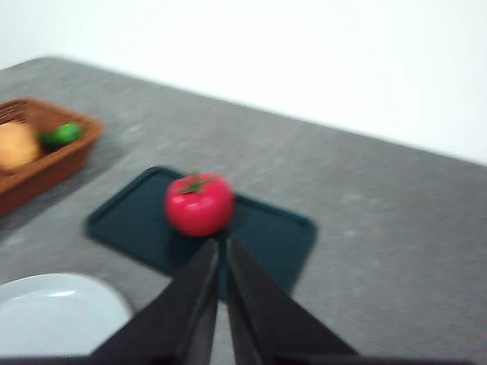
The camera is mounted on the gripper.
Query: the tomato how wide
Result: 8.0 centimeters.
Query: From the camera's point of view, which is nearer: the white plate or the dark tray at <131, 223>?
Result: The white plate.
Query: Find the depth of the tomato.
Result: 44.1 centimeters.
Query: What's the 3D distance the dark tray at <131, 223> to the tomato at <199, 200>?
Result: 10.8 centimeters.
